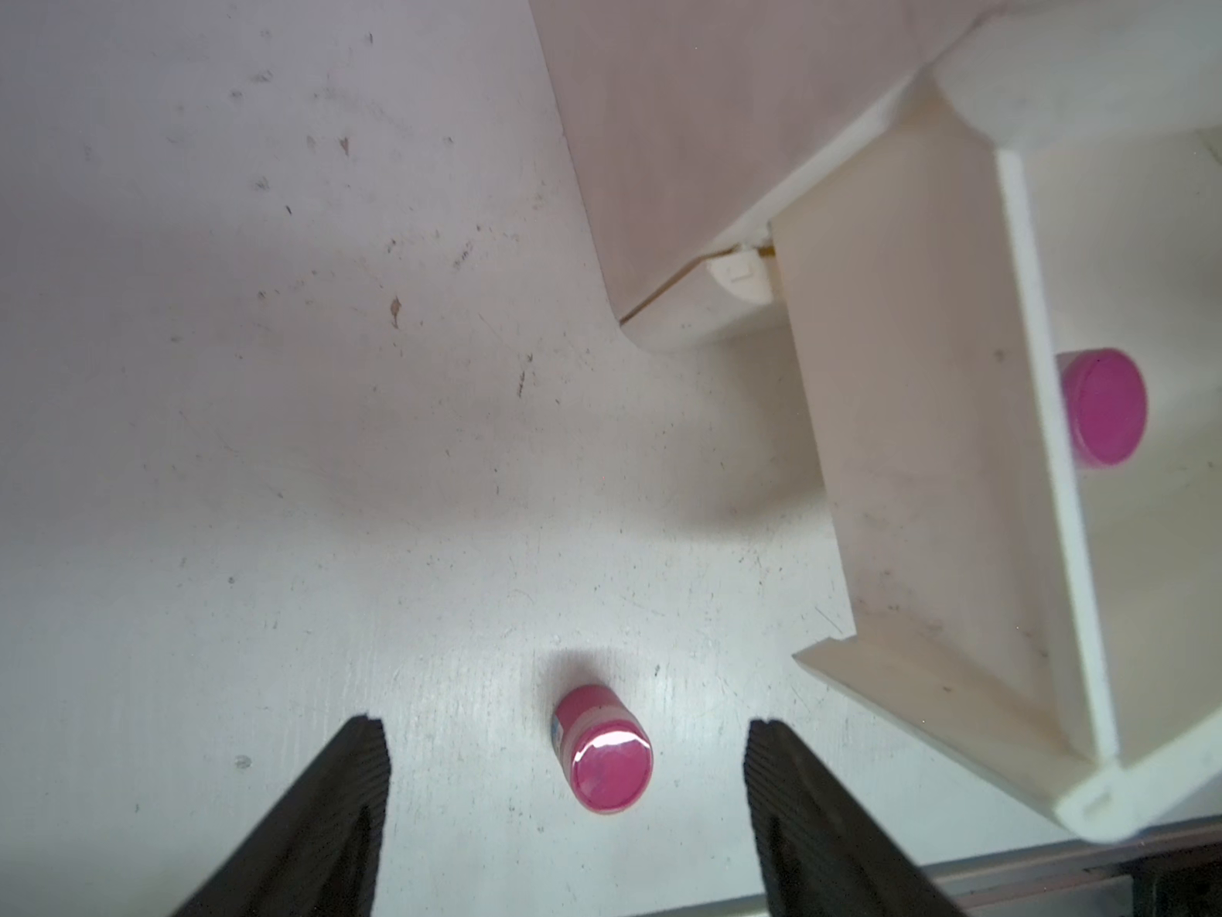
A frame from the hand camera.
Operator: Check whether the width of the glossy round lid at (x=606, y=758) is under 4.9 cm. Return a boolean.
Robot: true
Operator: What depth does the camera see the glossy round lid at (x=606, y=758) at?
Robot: 19.3 cm
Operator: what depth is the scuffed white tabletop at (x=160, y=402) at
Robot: 18.4 cm
